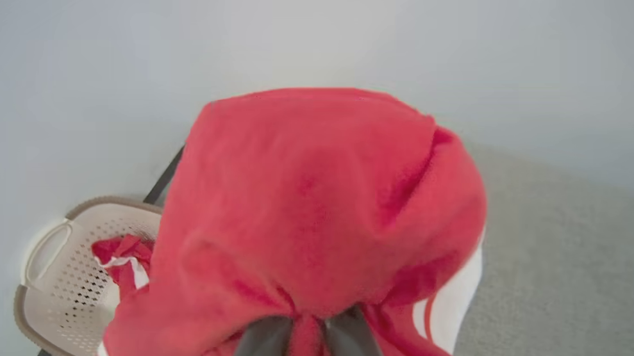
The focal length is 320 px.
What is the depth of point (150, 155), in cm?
61.2
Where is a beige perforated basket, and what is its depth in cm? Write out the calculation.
Pixel: (64, 281)
Edge pixels: (38, 346), (116, 196)
Size in pixels = sqrt((116 - 38)**2 + (346 - 196)**2) = 169 px
Physical size ~ 25.2 cm
Distance = focal length * physical size / size in pixels = 320 * 25.2 / 169 = 47.7 cm
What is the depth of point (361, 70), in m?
0.385
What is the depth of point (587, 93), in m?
0.287
